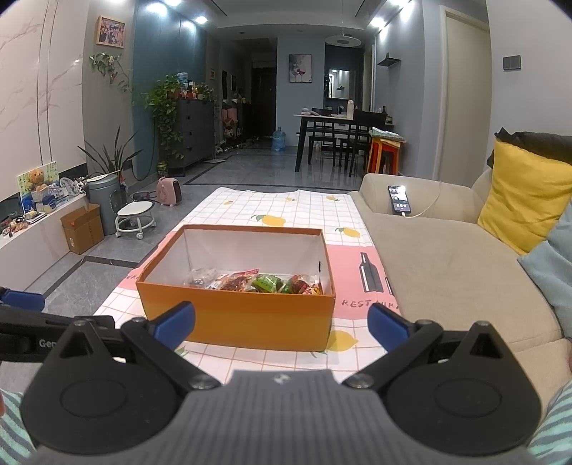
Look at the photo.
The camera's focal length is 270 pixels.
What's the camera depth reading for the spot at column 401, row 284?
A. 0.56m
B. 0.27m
A.

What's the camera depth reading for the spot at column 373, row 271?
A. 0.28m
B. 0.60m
B.

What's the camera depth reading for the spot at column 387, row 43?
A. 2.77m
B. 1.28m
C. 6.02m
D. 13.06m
A.

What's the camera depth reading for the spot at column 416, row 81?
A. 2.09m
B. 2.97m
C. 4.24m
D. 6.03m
A.

